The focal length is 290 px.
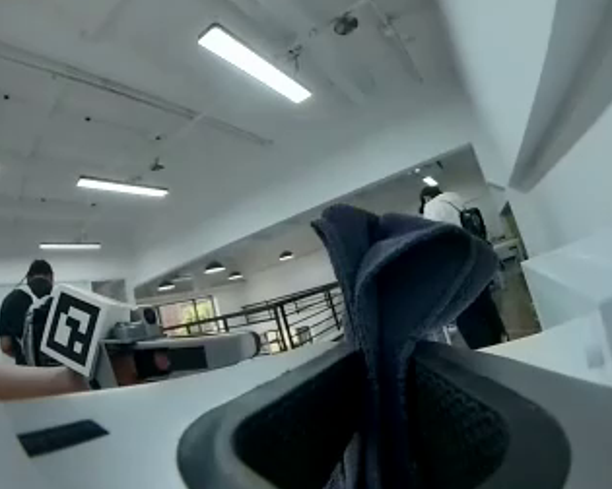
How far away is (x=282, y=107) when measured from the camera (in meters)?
3.723

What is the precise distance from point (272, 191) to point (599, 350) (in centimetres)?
448.6

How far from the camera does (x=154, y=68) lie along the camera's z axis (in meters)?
2.596

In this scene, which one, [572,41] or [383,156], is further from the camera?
[383,156]

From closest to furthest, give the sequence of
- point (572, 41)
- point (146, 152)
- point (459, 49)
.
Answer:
point (572, 41) < point (459, 49) < point (146, 152)

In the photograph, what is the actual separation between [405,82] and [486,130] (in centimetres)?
133.3

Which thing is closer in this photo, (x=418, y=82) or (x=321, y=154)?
(x=418, y=82)

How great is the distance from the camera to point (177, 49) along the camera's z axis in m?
2.421

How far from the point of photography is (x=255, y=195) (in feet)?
15.448

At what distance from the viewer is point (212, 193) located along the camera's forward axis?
5.274m

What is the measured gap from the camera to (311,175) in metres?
4.117

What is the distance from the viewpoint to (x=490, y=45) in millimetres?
937

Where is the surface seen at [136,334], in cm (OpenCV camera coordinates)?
(-16.6, 9.0, 28.2)

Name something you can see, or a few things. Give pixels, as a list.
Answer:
- cloth (391, 344)

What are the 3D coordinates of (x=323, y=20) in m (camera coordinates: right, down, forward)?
(0.067, -2.063, 2.260)

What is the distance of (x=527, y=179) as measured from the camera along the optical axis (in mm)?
2127

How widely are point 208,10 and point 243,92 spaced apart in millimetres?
1214

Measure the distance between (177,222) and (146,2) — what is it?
442.0 cm
